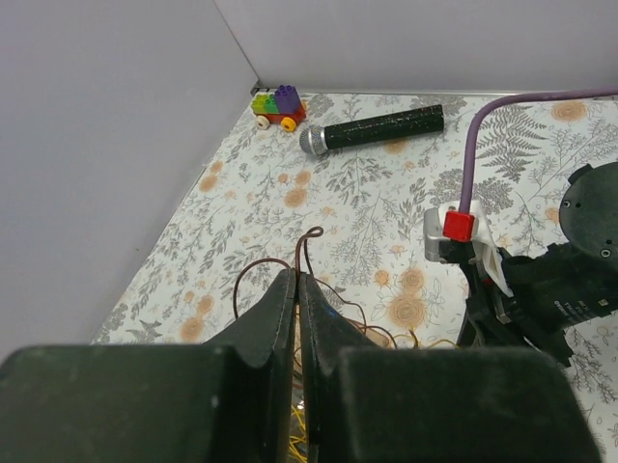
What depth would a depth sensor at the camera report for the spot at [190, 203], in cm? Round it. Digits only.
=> 72
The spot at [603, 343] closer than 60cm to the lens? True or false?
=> true
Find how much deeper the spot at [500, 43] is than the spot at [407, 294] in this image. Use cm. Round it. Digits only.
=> 8
